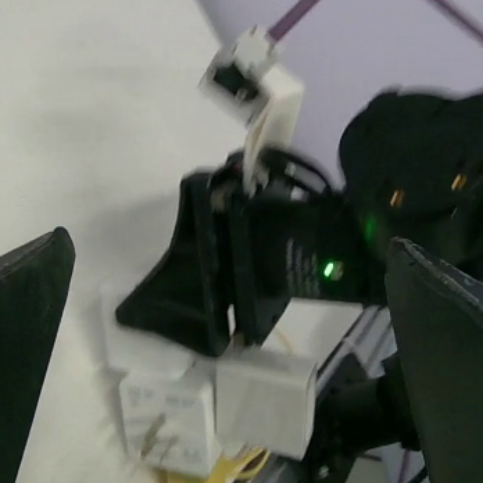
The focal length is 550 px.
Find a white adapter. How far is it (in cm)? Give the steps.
Position in the image: (265, 387)
Edge pixels: (216, 392), (314, 410)
Size in pixels = √((314 - 216)² + (410 - 392)²) = 100 px
Physical size ≈ 5.8 cm
Distance from the camera = focal length × physical size / size in pixels = 550 × 5.8 / 100 = 31.9 cm
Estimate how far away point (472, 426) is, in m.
0.090
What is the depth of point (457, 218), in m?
0.190
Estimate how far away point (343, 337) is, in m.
0.665
